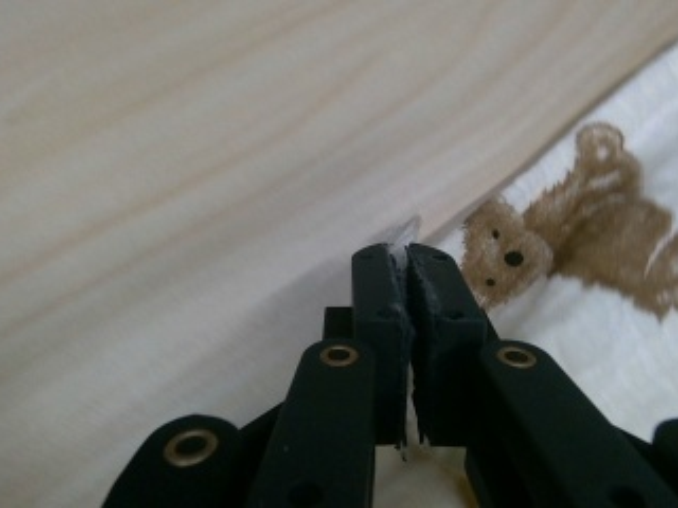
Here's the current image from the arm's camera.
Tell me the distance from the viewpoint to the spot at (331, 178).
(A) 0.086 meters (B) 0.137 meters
(B)
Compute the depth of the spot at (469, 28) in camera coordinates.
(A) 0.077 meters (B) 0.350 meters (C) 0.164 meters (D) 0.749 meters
(C)
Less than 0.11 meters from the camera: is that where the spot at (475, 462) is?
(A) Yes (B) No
(A)
